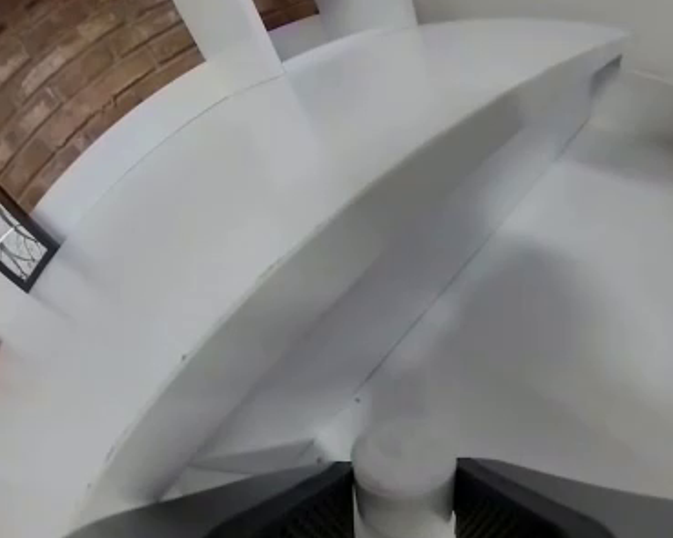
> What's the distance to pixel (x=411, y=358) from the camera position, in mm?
It's 163mm away.
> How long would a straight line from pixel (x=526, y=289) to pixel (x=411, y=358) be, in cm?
Best guess: 9.0cm.
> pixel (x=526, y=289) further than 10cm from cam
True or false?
True
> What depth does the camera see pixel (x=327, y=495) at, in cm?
Depth: 6.5cm.
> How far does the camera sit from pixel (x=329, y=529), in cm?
I'd estimate 6.3cm.
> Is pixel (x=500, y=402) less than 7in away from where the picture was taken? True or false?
True
